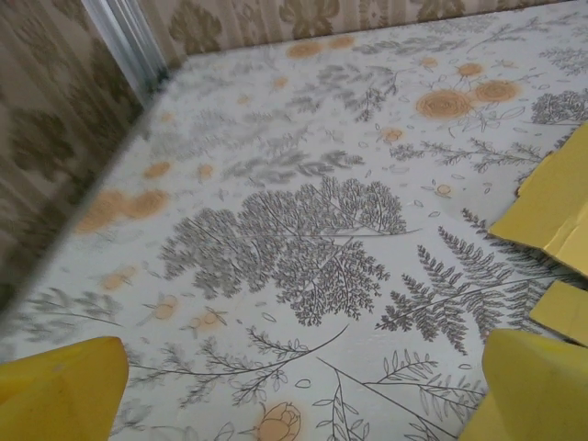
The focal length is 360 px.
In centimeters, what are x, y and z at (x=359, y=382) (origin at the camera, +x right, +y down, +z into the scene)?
(2.8, 7.3, 16.0)

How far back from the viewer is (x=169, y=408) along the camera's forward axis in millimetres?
169

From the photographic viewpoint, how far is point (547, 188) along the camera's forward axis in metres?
0.199

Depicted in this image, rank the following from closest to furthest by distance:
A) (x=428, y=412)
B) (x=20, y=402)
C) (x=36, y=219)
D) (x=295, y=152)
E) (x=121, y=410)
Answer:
(x=20, y=402) < (x=428, y=412) < (x=121, y=410) < (x=295, y=152) < (x=36, y=219)

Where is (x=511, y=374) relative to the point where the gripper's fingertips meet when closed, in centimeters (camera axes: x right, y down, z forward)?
(4.8, 0.1, -1.2)

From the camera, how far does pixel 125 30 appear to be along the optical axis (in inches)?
16.33

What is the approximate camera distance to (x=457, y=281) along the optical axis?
182 millimetres

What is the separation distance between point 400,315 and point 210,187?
0.164m

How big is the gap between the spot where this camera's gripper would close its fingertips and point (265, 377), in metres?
0.088

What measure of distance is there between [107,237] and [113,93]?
0.802 ft

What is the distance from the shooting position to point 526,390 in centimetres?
7.7

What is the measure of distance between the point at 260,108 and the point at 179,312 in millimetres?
201

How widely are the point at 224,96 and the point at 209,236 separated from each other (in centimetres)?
18.2

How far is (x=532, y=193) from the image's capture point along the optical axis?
0.662ft

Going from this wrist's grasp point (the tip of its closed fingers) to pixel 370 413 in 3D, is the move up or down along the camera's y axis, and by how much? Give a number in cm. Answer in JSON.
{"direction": "down", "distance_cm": 4.8}

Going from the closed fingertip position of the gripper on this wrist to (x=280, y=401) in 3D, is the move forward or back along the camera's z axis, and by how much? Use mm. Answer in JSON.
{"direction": "forward", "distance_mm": 68}

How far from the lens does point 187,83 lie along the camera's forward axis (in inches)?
15.48

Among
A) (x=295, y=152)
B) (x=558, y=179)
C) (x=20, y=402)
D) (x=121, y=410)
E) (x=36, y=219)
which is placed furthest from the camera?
(x=36, y=219)

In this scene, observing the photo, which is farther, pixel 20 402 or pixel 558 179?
pixel 558 179

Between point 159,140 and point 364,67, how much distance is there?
0.204 m

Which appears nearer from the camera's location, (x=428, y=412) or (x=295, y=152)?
(x=428, y=412)

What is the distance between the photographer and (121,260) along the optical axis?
23.8 centimetres

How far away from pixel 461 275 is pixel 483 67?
0.692ft

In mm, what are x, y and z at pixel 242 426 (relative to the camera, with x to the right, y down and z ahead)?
(-24, 91, 158)

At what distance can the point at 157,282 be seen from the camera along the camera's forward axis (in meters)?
0.220

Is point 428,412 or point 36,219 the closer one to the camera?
point 428,412

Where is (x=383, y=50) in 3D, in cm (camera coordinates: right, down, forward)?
(8.6, -16.9, 35.4)
